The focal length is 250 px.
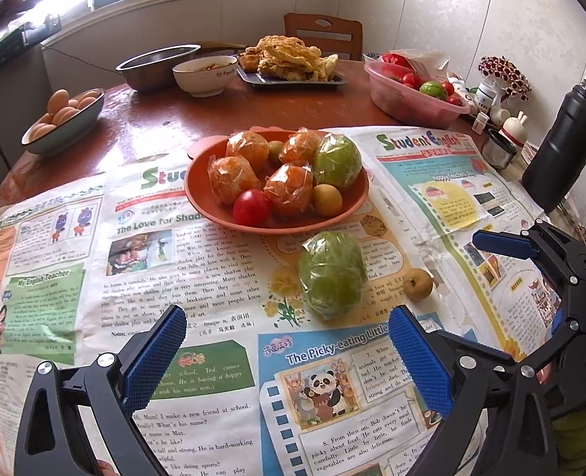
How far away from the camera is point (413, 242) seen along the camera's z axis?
0.208 meters

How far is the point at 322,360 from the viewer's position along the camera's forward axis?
142mm

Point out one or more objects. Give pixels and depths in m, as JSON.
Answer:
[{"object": "small yellow-brown fruit", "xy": [327, 199], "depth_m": 0.195}, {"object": "red tomato", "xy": [250, 207], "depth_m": 0.174}, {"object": "round wooden table", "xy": [139, 115], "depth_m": 0.323}, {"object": "orange plate", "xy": [205, 197], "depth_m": 0.194}, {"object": "wrapped green fruit", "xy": [337, 160], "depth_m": 0.197}]

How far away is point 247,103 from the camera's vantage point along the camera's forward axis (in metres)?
0.351

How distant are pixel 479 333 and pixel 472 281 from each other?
0.170ft

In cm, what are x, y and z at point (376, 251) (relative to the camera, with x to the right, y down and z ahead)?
(6.8, 1.1, 19.7)

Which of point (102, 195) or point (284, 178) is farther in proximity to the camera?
point (102, 195)

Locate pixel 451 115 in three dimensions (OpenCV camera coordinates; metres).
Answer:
(0.260, -0.201, 0.315)

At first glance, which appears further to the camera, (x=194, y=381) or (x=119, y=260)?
(x=119, y=260)

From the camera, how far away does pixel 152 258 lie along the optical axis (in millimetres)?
171

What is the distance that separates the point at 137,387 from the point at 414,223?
0.795 ft

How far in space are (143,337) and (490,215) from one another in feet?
1.184

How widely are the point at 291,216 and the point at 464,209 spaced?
21.5 cm

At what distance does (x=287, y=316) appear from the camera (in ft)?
0.519

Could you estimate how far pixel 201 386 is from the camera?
0.404 ft

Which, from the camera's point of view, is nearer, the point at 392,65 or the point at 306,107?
the point at 306,107

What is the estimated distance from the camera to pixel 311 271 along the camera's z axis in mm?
142

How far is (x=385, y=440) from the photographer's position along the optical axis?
0.110m
